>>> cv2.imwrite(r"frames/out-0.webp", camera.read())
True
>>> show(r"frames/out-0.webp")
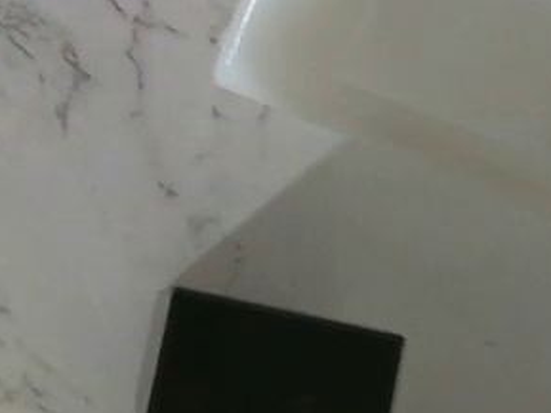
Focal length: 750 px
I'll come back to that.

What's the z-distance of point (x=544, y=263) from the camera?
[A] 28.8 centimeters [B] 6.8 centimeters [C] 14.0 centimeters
[C] 14.0 centimeters
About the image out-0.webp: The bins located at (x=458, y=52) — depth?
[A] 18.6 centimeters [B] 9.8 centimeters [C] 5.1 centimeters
[B] 9.8 centimeters
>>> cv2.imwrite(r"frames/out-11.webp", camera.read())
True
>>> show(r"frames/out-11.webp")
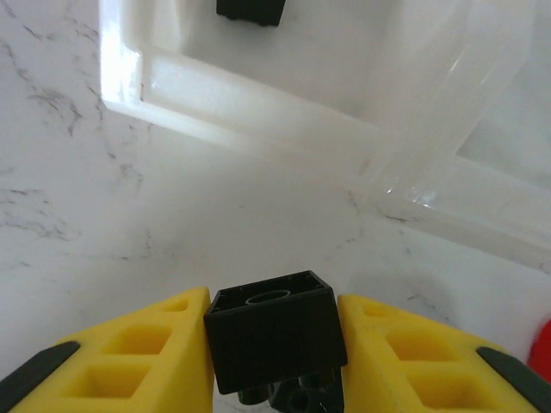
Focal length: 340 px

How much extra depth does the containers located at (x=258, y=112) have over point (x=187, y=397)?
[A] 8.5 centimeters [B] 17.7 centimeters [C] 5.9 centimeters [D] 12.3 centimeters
[C] 5.9 centimeters
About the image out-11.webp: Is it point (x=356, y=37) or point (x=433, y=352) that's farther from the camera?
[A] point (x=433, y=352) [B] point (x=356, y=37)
[B] point (x=356, y=37)
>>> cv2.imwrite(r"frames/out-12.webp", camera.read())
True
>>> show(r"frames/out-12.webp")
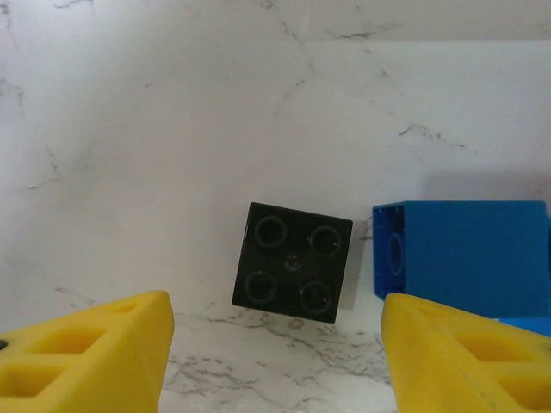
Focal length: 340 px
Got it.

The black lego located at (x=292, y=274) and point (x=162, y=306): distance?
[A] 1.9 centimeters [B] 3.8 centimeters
[B] 3.8 centimeters
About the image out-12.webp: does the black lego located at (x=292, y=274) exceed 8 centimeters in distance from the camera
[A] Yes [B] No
[A] Yes
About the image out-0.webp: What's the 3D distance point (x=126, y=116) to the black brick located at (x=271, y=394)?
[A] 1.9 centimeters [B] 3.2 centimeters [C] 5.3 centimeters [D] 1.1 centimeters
[C] 5.3 centimeters
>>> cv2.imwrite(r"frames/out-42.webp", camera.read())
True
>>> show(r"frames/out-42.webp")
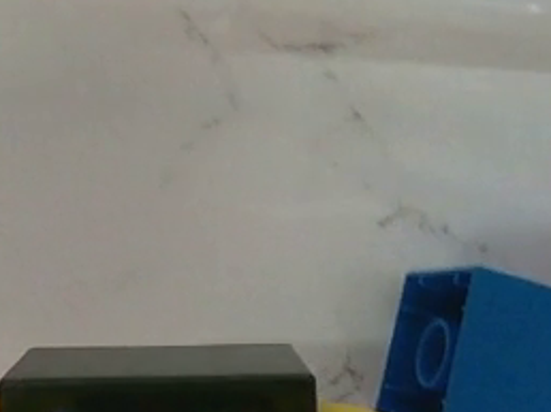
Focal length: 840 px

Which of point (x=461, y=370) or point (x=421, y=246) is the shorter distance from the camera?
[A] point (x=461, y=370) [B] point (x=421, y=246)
[A] point (x=461, y=370)
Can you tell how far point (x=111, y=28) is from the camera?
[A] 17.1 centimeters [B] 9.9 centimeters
[A] 17.1 centimeters
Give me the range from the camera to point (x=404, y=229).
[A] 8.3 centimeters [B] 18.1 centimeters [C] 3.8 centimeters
[B] 18.1 centimeters
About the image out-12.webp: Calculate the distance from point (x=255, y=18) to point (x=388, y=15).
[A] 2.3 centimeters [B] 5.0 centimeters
[B] 5.0 centimeters
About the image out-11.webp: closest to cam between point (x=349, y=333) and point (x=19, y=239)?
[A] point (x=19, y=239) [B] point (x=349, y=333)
[B] point (x=349, y=333)
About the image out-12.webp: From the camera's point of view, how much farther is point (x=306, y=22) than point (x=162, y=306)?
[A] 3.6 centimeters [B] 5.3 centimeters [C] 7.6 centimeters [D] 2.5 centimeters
[A] 3.6 centimeters
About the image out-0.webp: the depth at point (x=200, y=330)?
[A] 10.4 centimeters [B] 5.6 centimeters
[A] 10.4 centimeters
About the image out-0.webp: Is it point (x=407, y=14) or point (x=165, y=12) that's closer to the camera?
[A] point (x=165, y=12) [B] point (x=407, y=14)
[B] point (x=407, y=14)
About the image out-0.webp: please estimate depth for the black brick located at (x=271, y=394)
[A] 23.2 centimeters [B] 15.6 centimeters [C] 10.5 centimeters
[C] 10.5 centimeters
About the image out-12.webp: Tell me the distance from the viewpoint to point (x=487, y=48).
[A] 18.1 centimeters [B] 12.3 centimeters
[B] 12.3 centimeters
